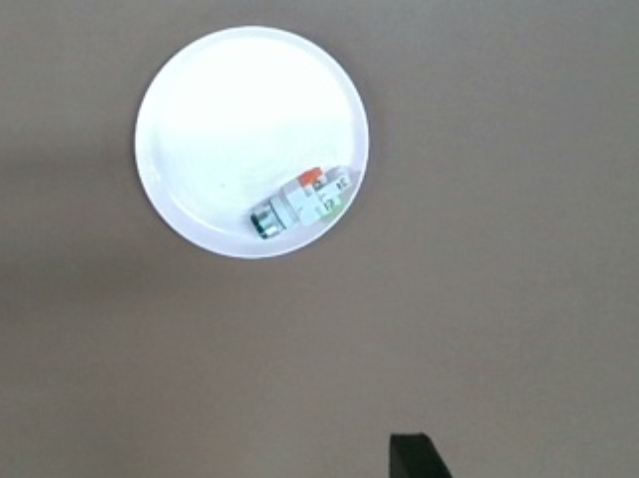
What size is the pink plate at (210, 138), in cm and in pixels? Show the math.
Physical size ~ 18.6 cm
Edge pixels: (134, 142), (369, 142)
Size in pixels = 369 - 134 = 235 px
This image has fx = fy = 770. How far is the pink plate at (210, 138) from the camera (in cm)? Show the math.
Distance = focal length * physical size / size in pixels = 770 * 18.6 / 235 = 60.9 cm
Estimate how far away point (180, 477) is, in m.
0.680
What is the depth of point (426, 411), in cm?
66.2
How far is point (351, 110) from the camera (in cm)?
61.0
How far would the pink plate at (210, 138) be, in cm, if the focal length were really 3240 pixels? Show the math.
Distance = focal length * physical size / size in pixels = 3240 * 18.6 / 235 = 256.4 cm
